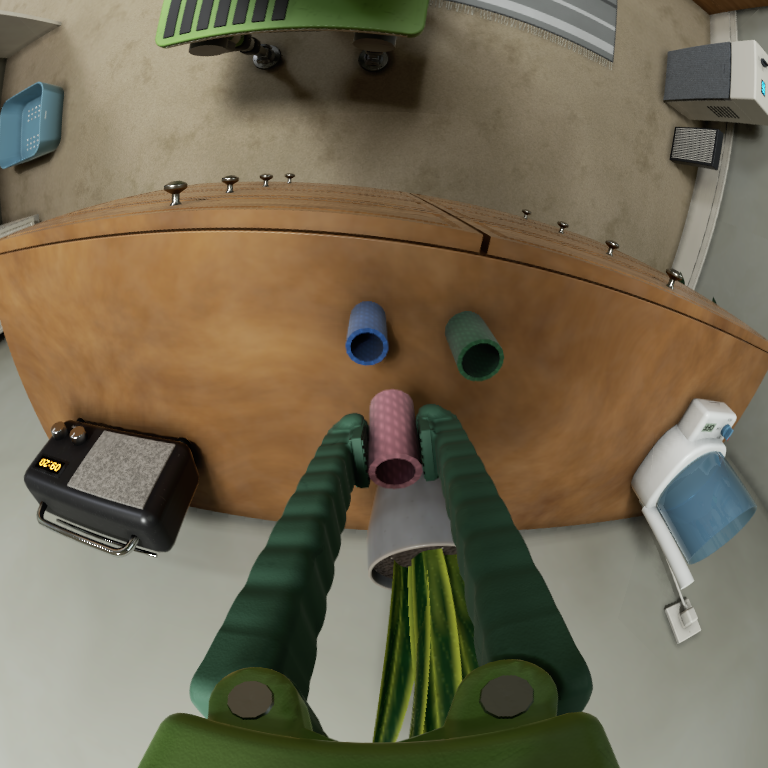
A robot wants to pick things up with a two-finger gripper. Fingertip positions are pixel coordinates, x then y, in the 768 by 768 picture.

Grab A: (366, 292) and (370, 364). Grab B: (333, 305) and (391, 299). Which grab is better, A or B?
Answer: A

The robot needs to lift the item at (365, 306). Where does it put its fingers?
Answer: [[335, 329], [397, 331]]

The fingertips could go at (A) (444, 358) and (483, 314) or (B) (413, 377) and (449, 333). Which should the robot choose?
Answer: A

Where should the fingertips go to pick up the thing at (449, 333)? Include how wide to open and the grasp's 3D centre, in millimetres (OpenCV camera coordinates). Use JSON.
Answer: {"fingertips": [[442, 359], [501, 328]], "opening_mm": 65, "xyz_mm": [84, -38, 322]}

